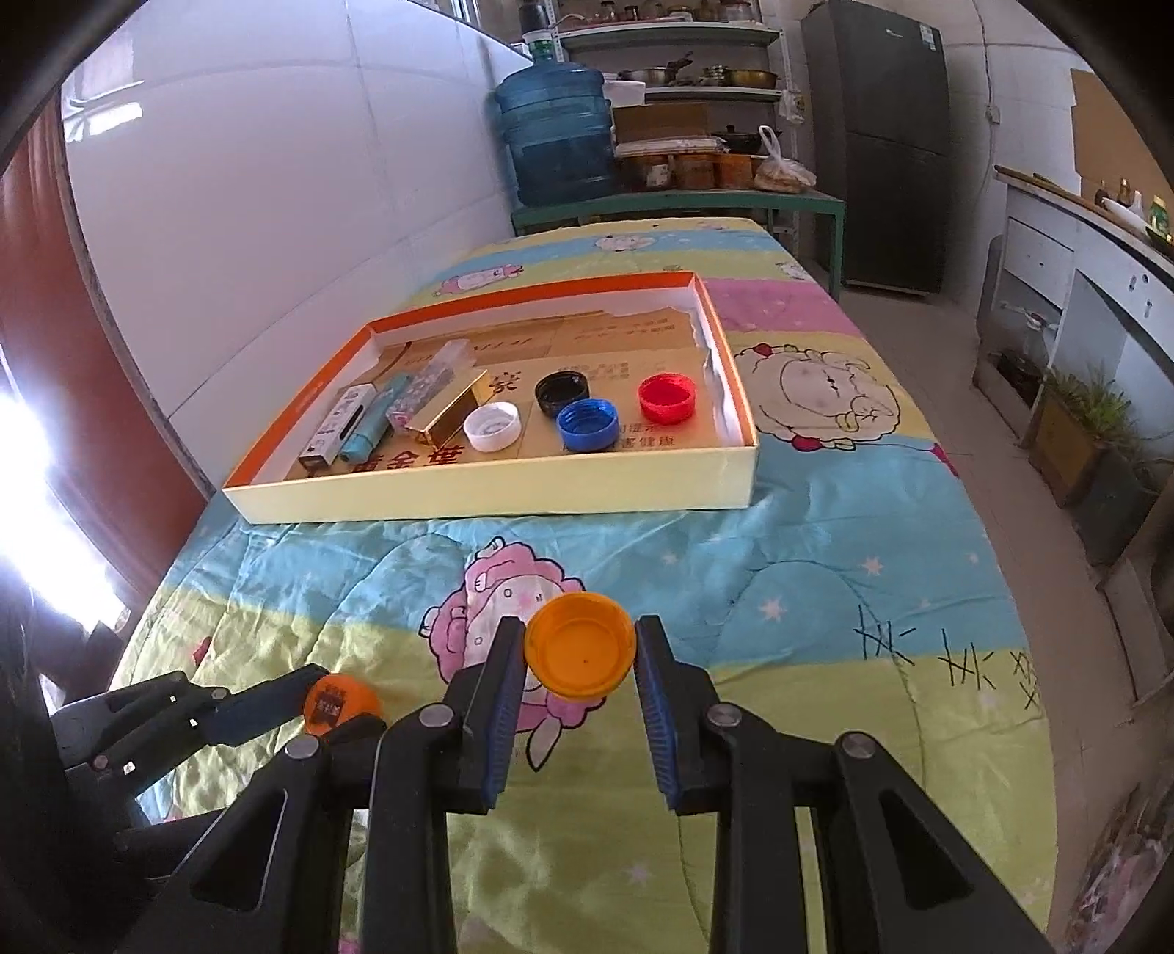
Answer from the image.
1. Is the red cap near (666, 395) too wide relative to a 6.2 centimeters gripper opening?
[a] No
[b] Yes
a
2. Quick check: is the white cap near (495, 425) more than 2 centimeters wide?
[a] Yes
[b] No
a
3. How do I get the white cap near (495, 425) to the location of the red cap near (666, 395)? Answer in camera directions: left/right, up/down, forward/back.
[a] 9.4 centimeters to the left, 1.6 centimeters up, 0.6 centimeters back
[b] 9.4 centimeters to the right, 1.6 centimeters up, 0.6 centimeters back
b
